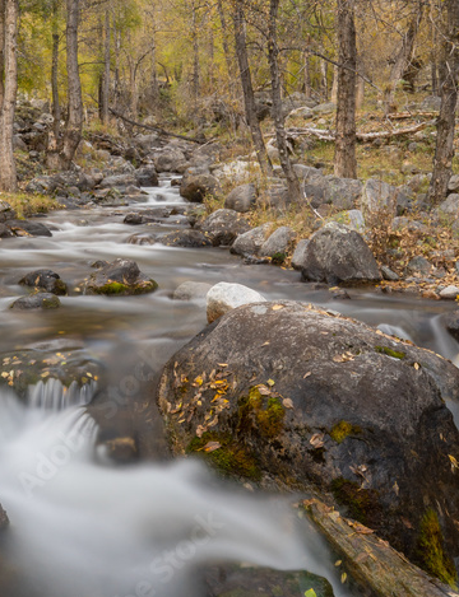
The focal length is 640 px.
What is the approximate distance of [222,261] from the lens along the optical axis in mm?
12920

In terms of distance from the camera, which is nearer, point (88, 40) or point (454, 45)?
point (454, 45)

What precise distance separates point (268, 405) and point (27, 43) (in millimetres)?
35827

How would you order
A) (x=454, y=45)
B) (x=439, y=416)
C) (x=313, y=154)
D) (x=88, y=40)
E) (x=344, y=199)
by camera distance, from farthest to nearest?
(x=88, y=40) > (x=313, y=154) > (x=344, y=199) > (x=454, y=45) > (x=439, y=416)

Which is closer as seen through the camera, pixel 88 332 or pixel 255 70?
pixel 88 332

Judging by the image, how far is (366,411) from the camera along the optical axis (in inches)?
180

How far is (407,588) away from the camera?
3.71 m

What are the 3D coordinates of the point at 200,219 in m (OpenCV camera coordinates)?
(-0.69, -1.87, 17.01)

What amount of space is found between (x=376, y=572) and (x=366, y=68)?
35.1m

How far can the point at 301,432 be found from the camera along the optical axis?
4569 millimetres

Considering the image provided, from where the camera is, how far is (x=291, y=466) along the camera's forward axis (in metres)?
4.51

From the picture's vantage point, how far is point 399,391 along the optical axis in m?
4.74

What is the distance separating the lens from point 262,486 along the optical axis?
457 centimetres

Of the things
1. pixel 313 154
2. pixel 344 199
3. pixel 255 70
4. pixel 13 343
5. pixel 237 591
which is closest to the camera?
pixel 237 591

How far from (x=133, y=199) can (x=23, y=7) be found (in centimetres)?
1406

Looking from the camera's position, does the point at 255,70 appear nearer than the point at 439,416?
No

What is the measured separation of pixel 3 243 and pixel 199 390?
9660mm

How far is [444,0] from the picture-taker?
35.4 ft

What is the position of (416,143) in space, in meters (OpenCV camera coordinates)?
(6.25, -4.96, 22.22)

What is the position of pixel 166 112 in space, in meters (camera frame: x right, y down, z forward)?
(-5.40, -15.79, 61.26)

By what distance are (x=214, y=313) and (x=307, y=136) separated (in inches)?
699

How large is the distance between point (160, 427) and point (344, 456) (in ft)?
6.18

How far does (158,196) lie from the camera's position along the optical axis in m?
23.5
